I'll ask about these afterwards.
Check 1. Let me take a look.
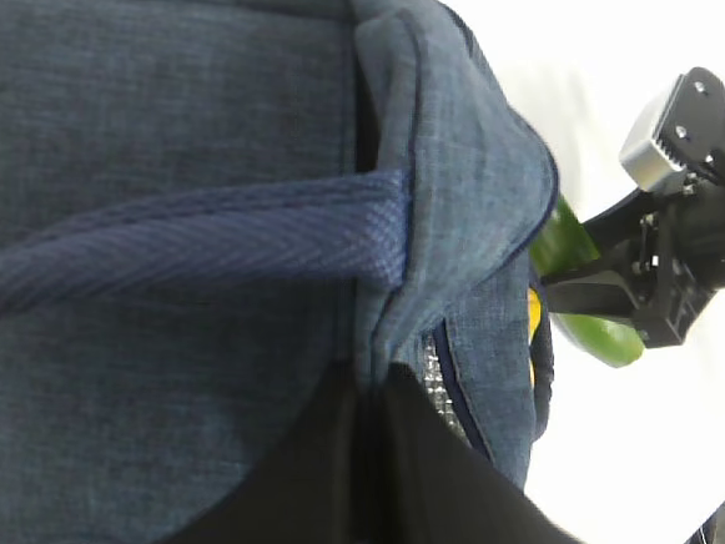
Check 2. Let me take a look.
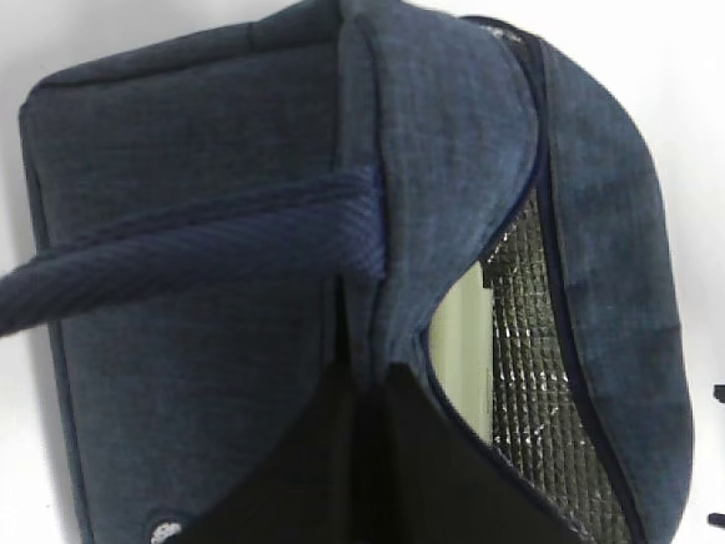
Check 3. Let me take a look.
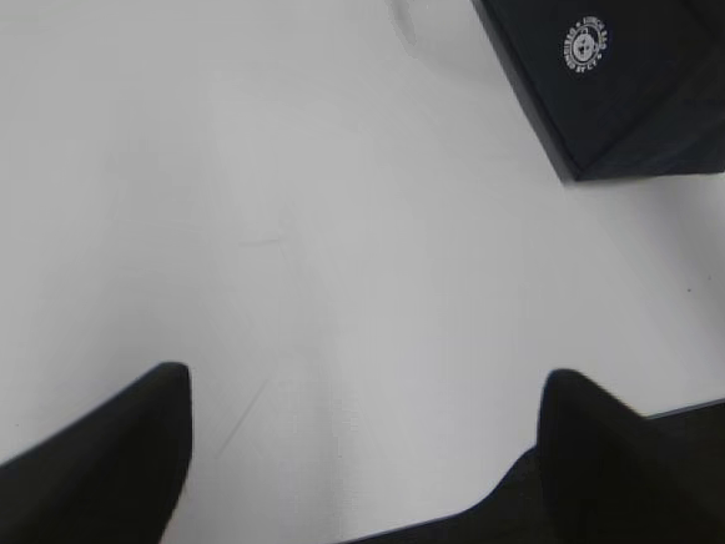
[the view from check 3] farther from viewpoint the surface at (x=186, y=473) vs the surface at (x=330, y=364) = surface at (x=330, y=364)
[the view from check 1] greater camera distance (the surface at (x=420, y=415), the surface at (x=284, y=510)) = surface at (x=420, y=415)
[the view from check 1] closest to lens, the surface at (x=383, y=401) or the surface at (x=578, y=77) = surface at (x=383, y=401)
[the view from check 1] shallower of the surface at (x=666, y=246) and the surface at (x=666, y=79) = surface at (x=666, y=246)
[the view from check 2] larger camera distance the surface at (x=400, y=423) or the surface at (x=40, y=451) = surface at (x=40, y=451)
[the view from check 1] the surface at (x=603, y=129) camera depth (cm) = 44.6
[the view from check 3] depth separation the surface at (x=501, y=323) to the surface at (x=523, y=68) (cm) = 8.8
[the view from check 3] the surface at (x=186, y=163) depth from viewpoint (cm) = 41.5
